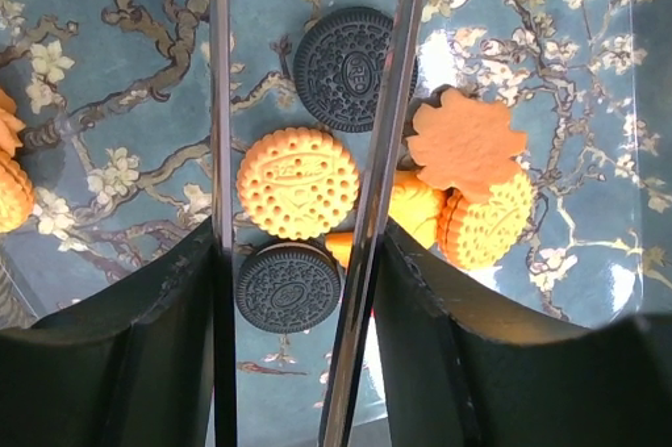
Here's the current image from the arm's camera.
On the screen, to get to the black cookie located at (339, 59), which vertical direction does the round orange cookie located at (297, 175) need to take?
Up.
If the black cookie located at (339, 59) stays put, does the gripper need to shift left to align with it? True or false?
False.
